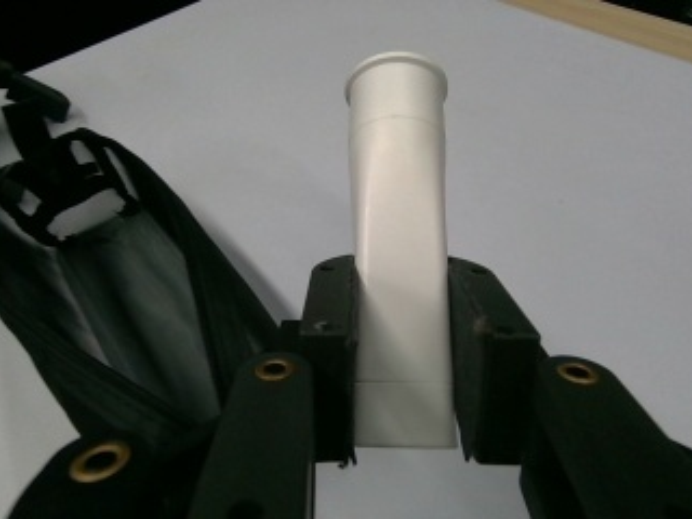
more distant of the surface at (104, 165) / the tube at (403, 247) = The surface at (104, 165).
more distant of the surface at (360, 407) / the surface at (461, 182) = The surface at (461, 182).
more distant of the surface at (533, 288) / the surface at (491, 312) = The surface at (533, 288).
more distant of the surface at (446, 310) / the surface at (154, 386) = The surface at (154, 386).
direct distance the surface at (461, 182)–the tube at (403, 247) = 19.2 cm.
